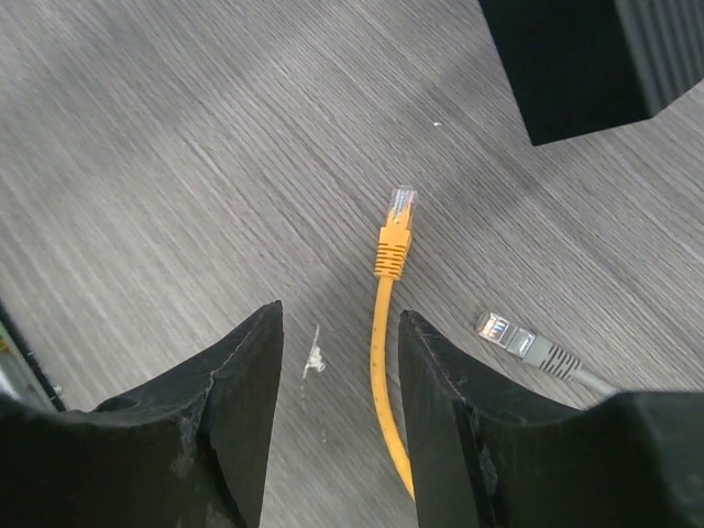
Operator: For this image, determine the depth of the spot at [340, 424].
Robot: 8.0 in
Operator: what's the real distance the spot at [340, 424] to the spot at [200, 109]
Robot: 6.6 in
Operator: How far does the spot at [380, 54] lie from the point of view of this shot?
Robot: 9.7 in
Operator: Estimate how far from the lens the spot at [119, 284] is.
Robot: 8.7 in
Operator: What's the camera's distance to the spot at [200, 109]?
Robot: 9.5 in
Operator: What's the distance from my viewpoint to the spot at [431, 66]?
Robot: 9.5 in
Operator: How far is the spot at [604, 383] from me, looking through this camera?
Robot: 7.9 in
